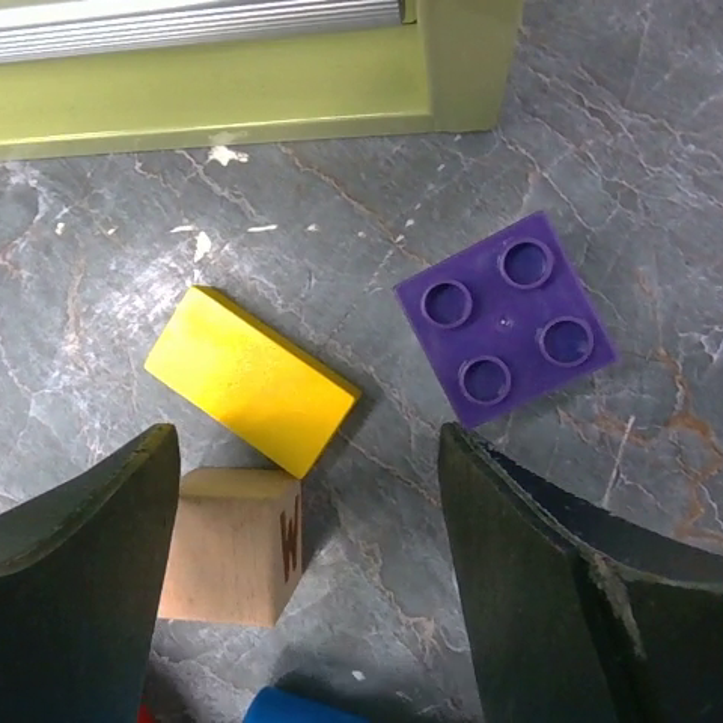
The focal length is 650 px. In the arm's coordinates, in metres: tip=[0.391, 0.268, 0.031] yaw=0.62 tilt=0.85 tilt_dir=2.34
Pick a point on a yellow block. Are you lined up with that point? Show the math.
Yellow block: at (267, 390)
Spot straight below the gripper: (314, 430)
Gap right in the image ≈ -0.012 m
Gap up in the image ≈ 0.010 m
Image right, in the arm's axes = (cos(yaw), sin(yaw)) = (cos(0.62), sin(0.62)) = (0.814, 0.581)
Image up, in the arm's axes = (-sin(yaw), cos(yaw)) = (-0.581, 0.814)
Move = gap right × image right + gap up × image up = -0.012 × (0.814, 0.581) + 0.010 × (-0.581, 0.814) = (-0.016, 0.001) m
Goal = tip + move = (0.391, 0.268) + (-0.016, 0.001) = (0.375, 0.269) m
Distance to move = √((-0.016)² + 0.001²) = 0.016 m
Lined up (within 0.02 m)? 0.016 < 0.02, so yes
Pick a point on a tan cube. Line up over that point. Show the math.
Tan cube: at (235, 571)
Spot straight below the gripper: (314, 430)
Gap right in the image ≈ -0.014 m
Gap up in the image ≈ -0.028 m
Image right, in the arm's axes = (cos(yaw), sin(yaw)) = (cos(0.62), sin(0.62)) = (0.814, 0.581)
Image up, in the arm's axes = (-sin(yaw), cos(yaw)) = (-0.581, 0.814)
Move = gap right × image right + gap up × image up = -0.014 × (0.814, 0.581) + (-0.028) × (-0.581, 0.814) = (0.005, -0.031) m
Goal = tip + move = (0.391, 0.268) + (0.005, -0.031) = (0.396, 0.237) m
Distance to move = √(0.005² + (-0.031)²) = 0.031 m
Lined up to begin with (within 0.02 m)? 0.031 ≥ 0.02, so no
